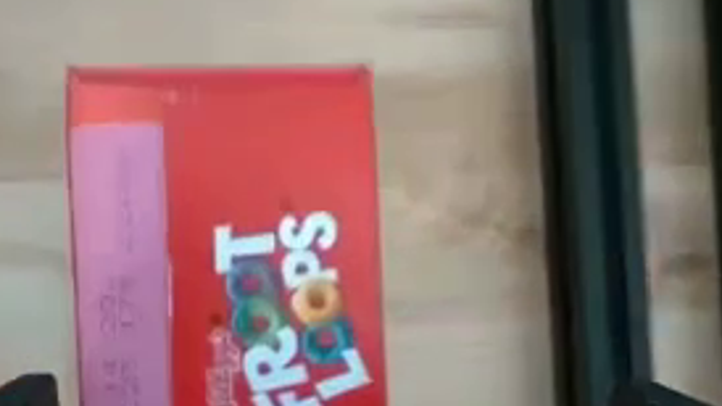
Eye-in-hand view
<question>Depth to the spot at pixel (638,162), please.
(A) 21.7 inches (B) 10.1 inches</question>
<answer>B</answer>
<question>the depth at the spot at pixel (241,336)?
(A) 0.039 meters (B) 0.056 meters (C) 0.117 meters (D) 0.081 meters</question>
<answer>C</answer>
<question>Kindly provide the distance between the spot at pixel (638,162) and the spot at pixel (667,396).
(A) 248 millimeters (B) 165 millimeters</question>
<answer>B</answer>
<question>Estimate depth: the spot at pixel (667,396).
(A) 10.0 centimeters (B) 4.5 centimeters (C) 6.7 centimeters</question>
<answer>A</answer>
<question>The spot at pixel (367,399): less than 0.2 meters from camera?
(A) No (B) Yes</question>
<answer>B</answer>
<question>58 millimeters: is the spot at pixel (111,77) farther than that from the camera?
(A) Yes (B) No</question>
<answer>A</answer>
